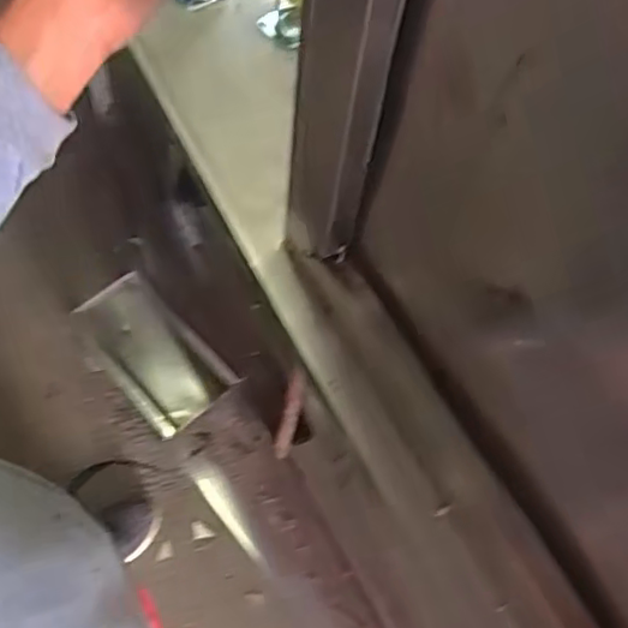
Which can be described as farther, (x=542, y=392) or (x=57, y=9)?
(x=542, y=392)

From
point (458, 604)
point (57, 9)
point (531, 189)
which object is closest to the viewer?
point (57, 9)

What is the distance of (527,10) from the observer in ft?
1.541

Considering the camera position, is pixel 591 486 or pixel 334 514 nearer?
pixel 591 486

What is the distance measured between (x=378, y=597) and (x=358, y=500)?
0.172 m

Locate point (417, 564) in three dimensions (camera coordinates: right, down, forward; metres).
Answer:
(0.185, 0.452, 1.323)

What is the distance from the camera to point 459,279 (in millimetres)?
634

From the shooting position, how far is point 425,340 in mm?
668

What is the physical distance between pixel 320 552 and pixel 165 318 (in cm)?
52.5

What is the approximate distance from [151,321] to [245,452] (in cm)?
32.2

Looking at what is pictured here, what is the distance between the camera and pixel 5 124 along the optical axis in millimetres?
412

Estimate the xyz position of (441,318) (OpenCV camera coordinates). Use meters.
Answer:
(0.113, 0.004, 0.648)

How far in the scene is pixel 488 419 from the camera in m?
0.650

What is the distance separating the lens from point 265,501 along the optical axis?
1.402 meters

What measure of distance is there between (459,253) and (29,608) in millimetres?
432

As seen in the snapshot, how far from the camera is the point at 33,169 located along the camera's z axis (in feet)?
1.446

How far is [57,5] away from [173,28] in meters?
0.536

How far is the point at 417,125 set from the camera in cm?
54.9

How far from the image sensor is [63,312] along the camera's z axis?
4.412ft

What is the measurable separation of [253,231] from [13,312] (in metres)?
0.732

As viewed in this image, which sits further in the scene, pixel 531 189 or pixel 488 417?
pixel 488 417

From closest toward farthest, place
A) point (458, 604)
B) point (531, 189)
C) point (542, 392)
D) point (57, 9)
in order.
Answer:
point (57, 9) → point (531, 189) → point (542, 392) → point (458, 604)

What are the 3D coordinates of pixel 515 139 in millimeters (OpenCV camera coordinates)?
(152, -131, 547)
